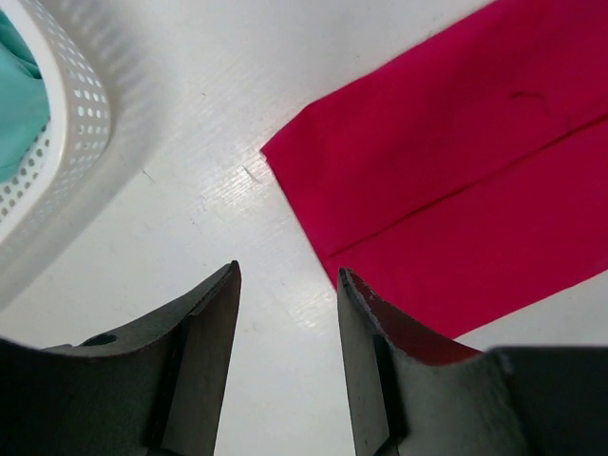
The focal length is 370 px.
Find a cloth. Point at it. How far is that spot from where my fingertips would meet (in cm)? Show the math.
Where the fingertips would meet: at (287, 274), depth ≈ 14.9 cm
Cloth: at (444, 178), depth ≈ 27.6 cm
Forward = object depth - fingertip depth = 27.6 - 14.9 = 12.7 cm
Right of the fingertips ≈ 11.1 cm
Down from the fingertips ≈ -5.7 cm
Distance = √(forward² + right² + down²) = √(12.7² + 11.1² + (-5.7)²) = 17.8 cm
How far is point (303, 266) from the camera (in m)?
0.310
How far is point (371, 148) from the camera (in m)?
0.277
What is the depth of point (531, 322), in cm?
29.9
